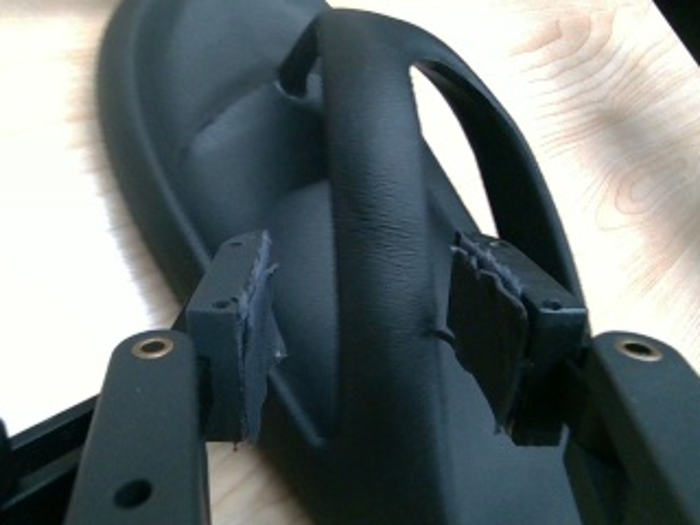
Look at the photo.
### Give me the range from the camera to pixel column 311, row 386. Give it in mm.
115 millimeters

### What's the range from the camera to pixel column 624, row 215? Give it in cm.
29.3 centimeters

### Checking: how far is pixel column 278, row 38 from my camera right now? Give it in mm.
176 millimeters

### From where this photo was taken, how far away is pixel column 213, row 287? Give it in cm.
8.0 centimeters

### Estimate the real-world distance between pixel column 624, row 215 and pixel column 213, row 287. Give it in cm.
28.5 centimeters

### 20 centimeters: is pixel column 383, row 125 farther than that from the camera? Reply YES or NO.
NO

